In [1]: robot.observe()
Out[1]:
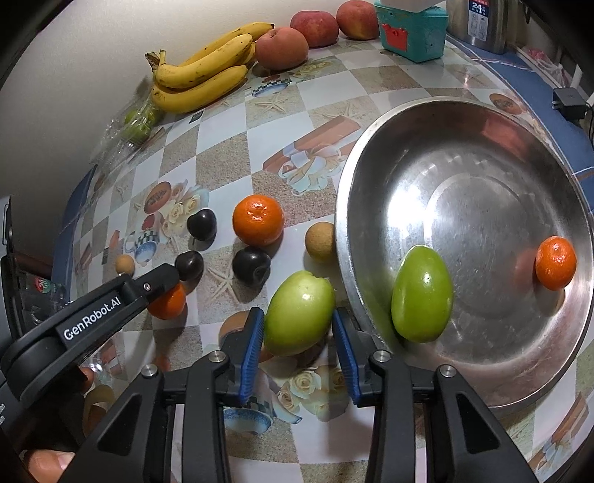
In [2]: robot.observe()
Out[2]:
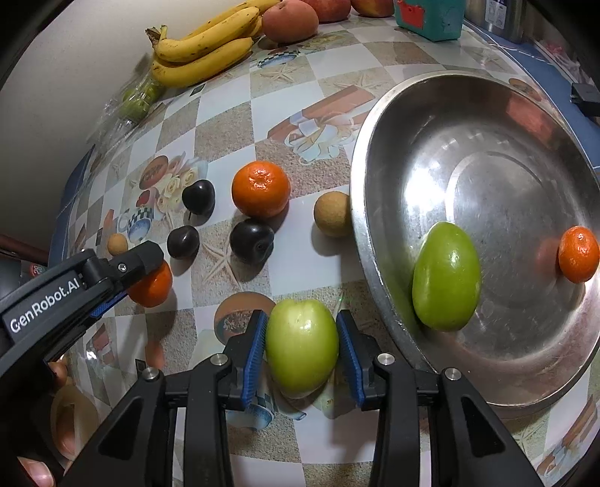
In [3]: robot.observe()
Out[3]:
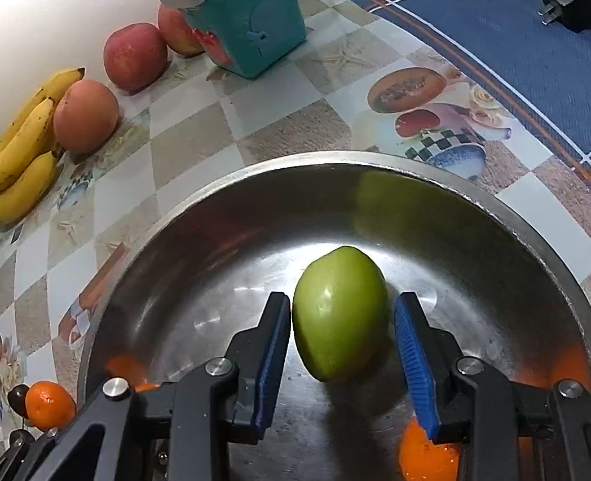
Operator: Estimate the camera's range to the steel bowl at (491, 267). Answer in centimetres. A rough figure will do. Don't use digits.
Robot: Twelve centimetres.
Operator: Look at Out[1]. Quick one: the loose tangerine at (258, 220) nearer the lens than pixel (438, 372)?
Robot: No.
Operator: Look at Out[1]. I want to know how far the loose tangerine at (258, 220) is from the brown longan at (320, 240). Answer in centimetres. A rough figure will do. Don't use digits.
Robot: Four centimetres.
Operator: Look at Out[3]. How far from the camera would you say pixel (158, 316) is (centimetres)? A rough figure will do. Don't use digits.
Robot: Eighteen centimetres.
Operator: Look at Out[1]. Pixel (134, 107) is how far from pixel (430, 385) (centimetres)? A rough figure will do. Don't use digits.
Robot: Fifty-nine centimetres.
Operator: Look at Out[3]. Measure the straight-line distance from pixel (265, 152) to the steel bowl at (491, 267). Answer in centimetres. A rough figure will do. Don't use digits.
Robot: Fifteen centimetres.
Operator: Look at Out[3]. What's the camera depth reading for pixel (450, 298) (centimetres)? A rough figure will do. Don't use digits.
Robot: Fourteen centimetres.
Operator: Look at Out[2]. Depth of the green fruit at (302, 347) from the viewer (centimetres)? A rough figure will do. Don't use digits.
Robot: Ten centimetres.
